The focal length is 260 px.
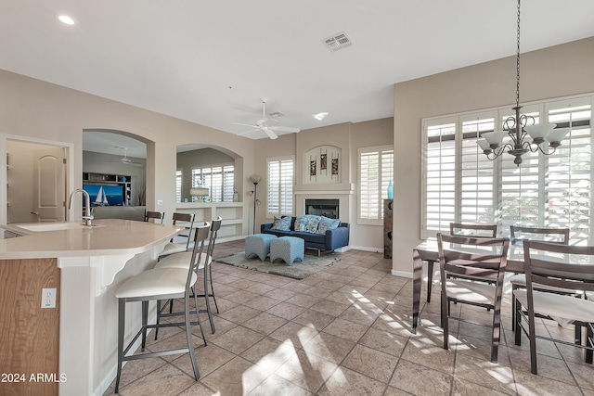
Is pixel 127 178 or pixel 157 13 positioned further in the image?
pixel 127 178

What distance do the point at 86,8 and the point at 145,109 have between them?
3.07 m

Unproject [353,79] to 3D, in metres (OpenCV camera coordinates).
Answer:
(0.89, -1.89, 4.08)

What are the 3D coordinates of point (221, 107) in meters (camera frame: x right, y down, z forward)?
(-1.57, -1.89, 5.33)

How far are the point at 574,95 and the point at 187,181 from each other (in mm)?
10480

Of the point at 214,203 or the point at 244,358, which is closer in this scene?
the point at 244,358

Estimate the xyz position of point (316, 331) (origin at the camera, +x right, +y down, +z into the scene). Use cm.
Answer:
(18, 127, 245)

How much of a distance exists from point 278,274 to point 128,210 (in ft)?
15.4

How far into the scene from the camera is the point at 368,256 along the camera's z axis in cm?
566

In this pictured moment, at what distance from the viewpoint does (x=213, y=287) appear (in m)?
3.66

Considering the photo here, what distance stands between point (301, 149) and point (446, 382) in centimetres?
607

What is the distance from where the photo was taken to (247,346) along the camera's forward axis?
2186mm

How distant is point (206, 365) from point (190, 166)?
9.18 metres

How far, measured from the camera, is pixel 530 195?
3277mm

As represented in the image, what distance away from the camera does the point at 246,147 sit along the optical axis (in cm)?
795

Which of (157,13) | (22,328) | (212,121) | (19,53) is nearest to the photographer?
(22,328)

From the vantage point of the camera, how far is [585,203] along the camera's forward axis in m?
3.00

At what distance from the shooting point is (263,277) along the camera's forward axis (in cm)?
409

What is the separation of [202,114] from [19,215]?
4030mm

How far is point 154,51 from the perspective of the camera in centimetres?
329

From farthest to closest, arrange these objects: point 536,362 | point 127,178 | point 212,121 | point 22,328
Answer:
point 127,178
point 212,121
point 536,362
point 22,328

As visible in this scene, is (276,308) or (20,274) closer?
(20,274)

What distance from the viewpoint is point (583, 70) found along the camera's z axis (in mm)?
3055
